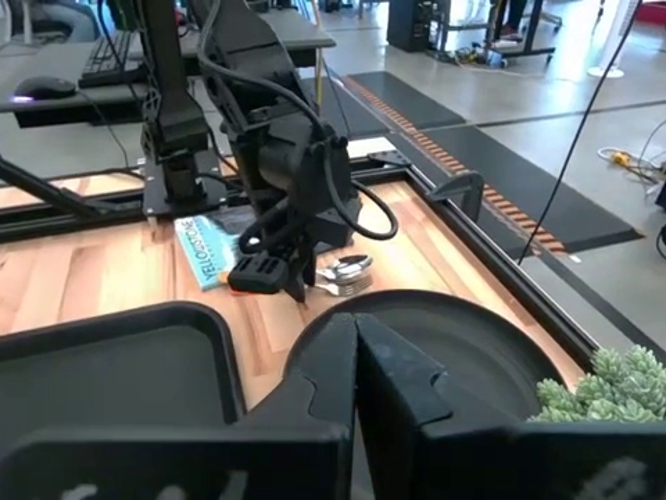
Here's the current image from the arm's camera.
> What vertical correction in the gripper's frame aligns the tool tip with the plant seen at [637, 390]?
down: 11.7 centimeters
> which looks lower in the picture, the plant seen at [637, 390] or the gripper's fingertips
the plant seen at [637, 390]
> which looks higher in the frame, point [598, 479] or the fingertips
the fingertips
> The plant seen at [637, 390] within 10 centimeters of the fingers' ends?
nope
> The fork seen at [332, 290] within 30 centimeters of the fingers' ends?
nope
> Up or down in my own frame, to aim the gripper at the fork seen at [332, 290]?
down
